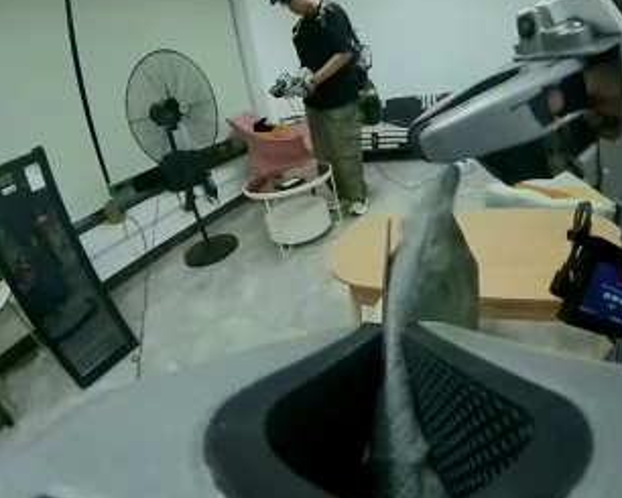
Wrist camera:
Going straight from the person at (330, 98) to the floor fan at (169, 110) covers 1.09 m.
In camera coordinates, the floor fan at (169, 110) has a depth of 1.89 m.
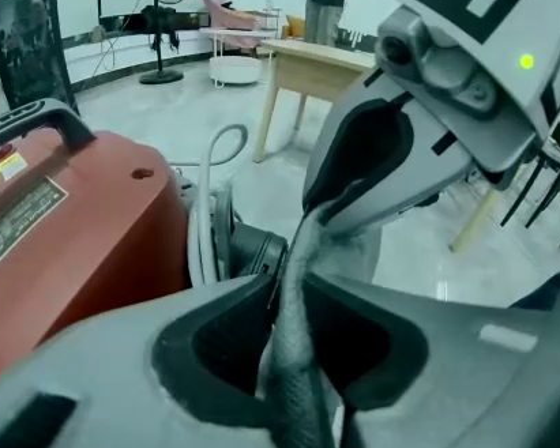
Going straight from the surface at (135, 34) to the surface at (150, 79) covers 0.76 m.
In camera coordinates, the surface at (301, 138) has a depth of 1.00 m.
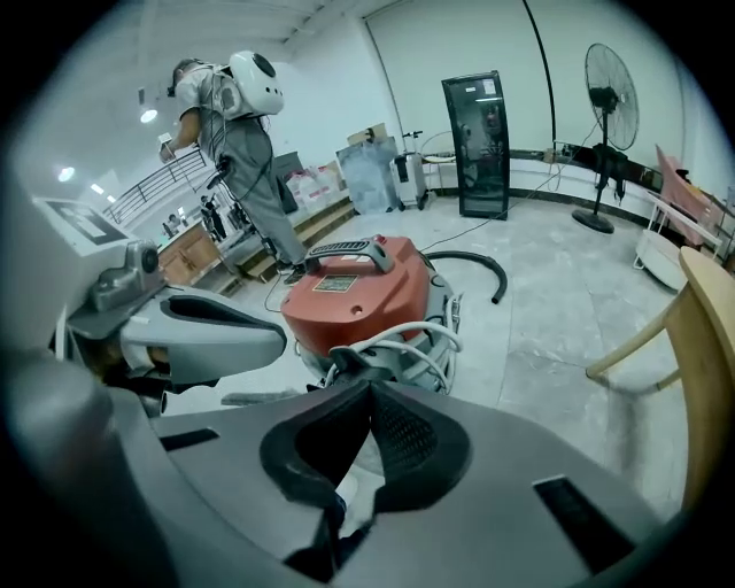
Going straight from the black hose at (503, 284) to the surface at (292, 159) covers 3.05 m.
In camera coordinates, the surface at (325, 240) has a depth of 1.73 m.
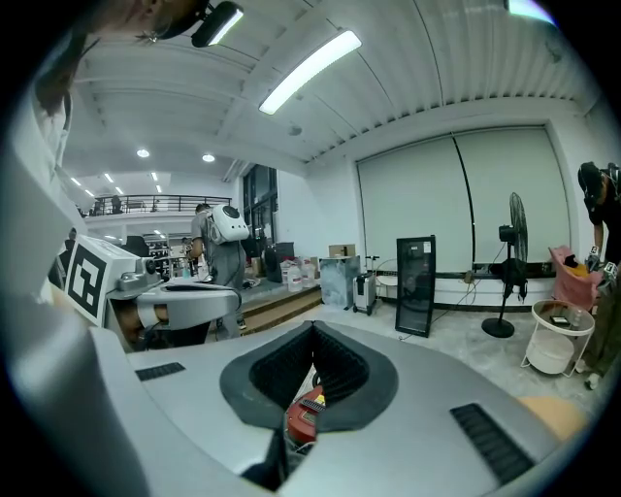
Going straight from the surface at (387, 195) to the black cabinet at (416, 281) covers 1.62 m.
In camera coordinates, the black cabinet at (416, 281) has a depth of 1.29 m.
